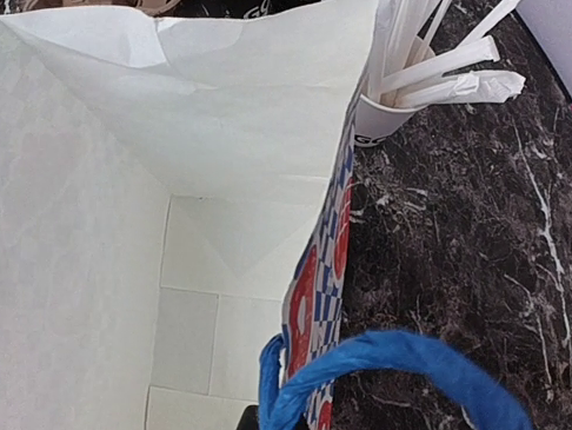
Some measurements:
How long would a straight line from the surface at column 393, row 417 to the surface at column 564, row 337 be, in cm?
22.6 centimeters.
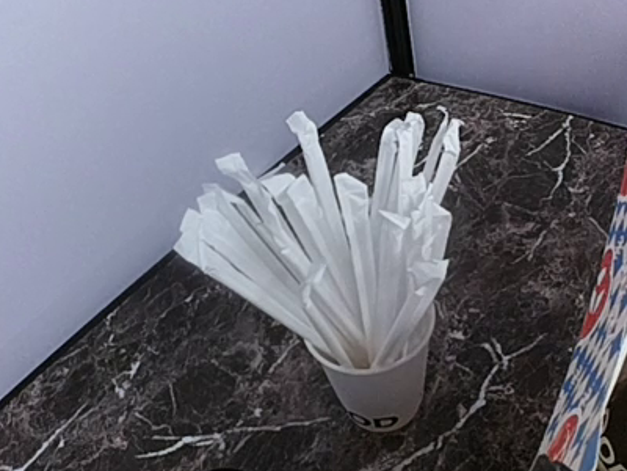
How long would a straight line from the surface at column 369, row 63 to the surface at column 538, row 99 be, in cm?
27.6 centimeters.
